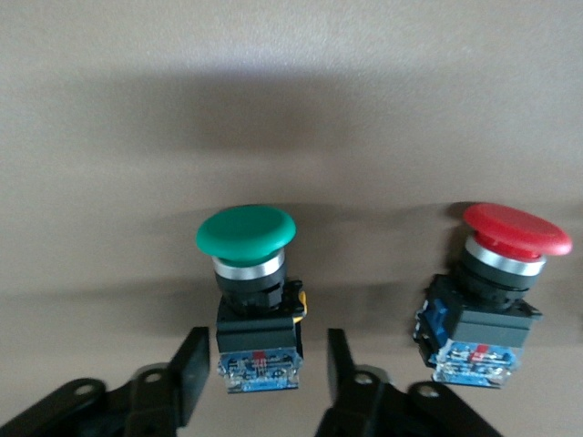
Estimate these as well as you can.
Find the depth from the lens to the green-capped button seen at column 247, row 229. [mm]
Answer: 137mm
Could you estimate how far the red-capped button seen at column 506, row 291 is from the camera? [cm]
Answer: 14.2cm
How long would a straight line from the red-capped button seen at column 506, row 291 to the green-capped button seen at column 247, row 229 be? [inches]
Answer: 4.2in
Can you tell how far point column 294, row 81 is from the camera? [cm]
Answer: 13.8cm
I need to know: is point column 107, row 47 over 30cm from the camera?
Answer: No
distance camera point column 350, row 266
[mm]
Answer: 168mm
